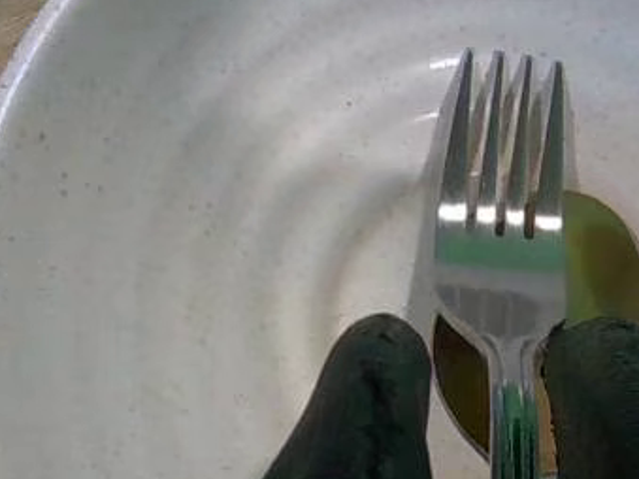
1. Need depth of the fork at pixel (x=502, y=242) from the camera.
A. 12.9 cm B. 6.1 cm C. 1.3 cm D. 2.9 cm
A. 12.9 cm
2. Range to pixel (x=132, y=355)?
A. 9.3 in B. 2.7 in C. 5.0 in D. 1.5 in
C. 5.0 in
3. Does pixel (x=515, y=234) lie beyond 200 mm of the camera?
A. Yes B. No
B. No
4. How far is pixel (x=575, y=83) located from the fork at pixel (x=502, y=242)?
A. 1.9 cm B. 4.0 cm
B. 4.0 cm
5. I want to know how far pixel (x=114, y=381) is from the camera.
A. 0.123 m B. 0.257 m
A. 0.123 m
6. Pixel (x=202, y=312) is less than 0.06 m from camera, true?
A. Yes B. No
B. No
